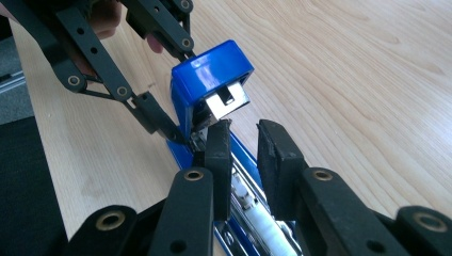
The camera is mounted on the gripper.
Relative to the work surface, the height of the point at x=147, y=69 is 0.0 centimeters.
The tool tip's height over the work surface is 7.9 centimeters.
